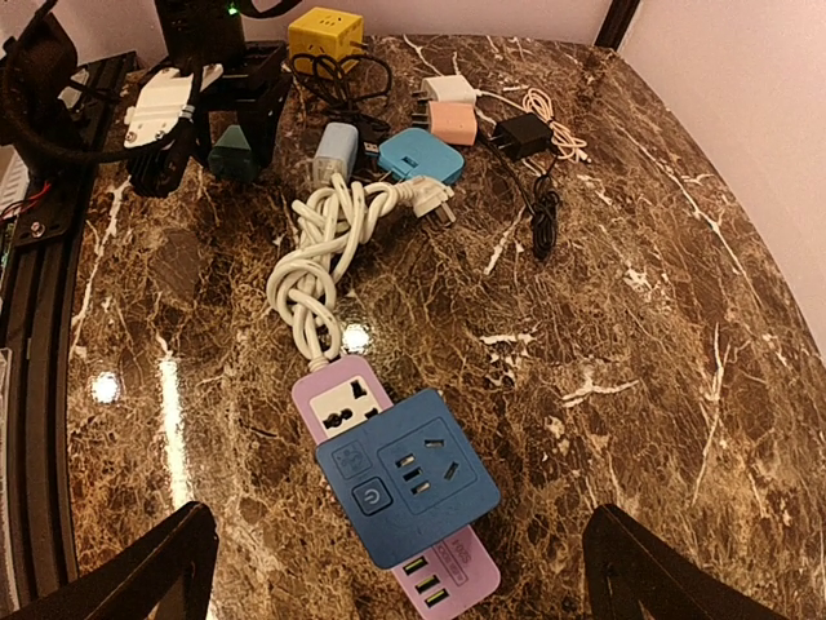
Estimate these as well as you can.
In this camera frame, the fingers aim at the black charger once they move up.
The side offset from the fingertips to the yellow cube works out to 3.0 inches left.
Relative to the jaws, the side-to-side position of the purple power strip is 1.4 inches left.
The distance from the fingertips to the blue square adapter is 3.1 inches.
Relative to where the gripper currently aims, the light blue plug lies 0.6 inches right and 2.0 inches up.
The left-right offset of the black charger with respect to the end effector is 4.5 inches right.
